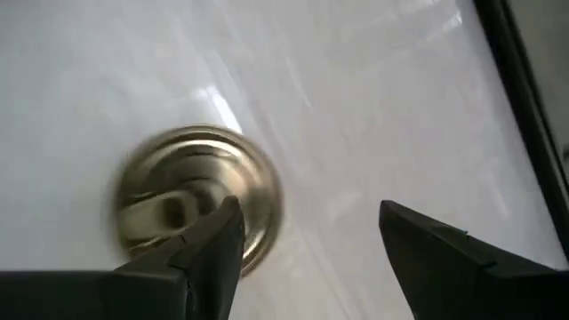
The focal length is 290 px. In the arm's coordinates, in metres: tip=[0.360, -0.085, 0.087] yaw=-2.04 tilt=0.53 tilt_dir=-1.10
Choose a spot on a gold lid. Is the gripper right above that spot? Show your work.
Gold lid: at (258, 192)
Where the gripper would land: (259, 195)
Error right in the image ≈ -0.001 m
Error up in the image ≈ 0.002 m
Image right, in the arm's axes = (cos(yaw), sin(yaw)) = (cos(-2.04), sin(-2.04)) = (-0.452, -0.892)
Image up, in the arm's axes = (-sin(yaw), cos(yaw)) = (0.892, -0.452)
Move = error right * image right + error up * image up = -0.001 * (-0.452, -0.892) + 0.002 * (0.892, -0.452) = (0.002, 0.000) m
New position = tip + move = (0.360, -0.085) + (0.002, 0.000) = (0.362, -0.085) m
Length of the move = sqrt(0.002^2 + 0.000^2) = 0.002 m
Lined up (within 0.02 m)? 0.002 < 0.02, so yes
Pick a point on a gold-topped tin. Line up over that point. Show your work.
Gold-topped tin: at (178, 200)
Where the gripper would land: (259, 195)
Error right in the image ≈ -0.054 m
Error up in the image ≈ -0.003 m
Image right, in the arm's axes = (cos(yaw), sin(yaw)) = (cos(-2.04), sin(-2.04)) = (-0.452, -0.892)
Image up, in the arm's axes = (-sin(yaw), cos(yaw)) = (0.892, -0.452)
Move = error right * image right + error up * image up = -0.054 * (-0.452, -0.892) + (-0.003) * (0.892, -0.452) = (0.022, 0.050) m
New position = tip + move = (0.360, -0.085) + (0.022, 0.050) = (0.382, -0.035) m
Length of the move = sqrt(0.022^2 + 0.050^2) = 0.055 m
Lined up already (within 0.02 m)? 0.055 >= 0.02, so no
